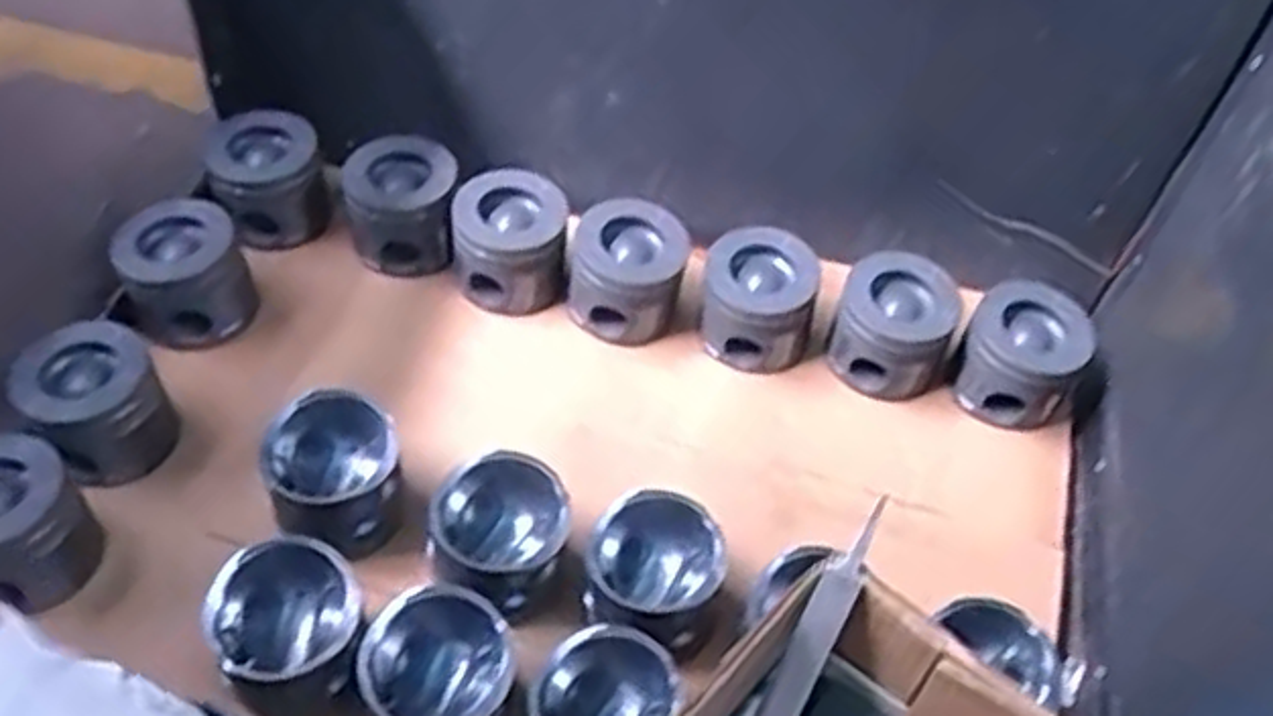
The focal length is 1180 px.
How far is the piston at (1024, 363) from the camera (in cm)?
87.4
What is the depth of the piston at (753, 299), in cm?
89.4
